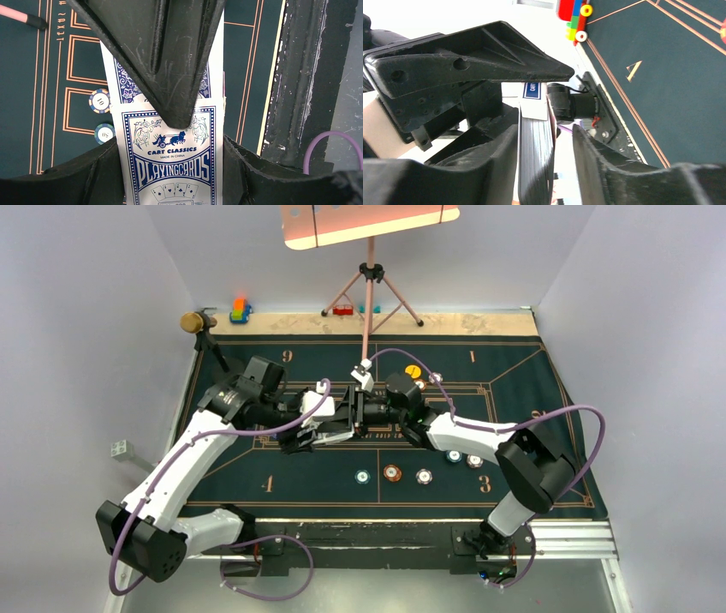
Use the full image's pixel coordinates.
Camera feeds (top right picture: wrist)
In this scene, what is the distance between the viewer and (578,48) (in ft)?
1.85

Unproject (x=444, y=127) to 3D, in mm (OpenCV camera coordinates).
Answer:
(-98, 22, 176)

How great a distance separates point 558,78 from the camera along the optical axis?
13.8 centimetres

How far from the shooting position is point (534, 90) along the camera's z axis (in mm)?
136

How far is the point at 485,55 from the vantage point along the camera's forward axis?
143mm

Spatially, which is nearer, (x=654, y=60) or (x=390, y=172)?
(x=390, y=172)

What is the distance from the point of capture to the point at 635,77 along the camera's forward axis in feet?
1.08

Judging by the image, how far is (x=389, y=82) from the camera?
0.329ft

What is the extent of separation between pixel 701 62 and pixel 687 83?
29 mm

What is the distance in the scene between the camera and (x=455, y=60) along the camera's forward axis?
0.384 ft

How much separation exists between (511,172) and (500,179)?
1.07 inches

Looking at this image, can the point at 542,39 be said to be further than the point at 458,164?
Yes

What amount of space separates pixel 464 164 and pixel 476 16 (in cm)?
56.9

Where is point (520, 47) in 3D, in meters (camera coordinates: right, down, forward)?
(-0.023, -0.049, 0.158)

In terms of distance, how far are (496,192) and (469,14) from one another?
56.8 centimetres

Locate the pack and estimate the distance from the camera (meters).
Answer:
(536, 158), 0.116 meters

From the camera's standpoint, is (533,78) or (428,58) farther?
(533,78)

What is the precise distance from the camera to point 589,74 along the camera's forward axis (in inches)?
19.52
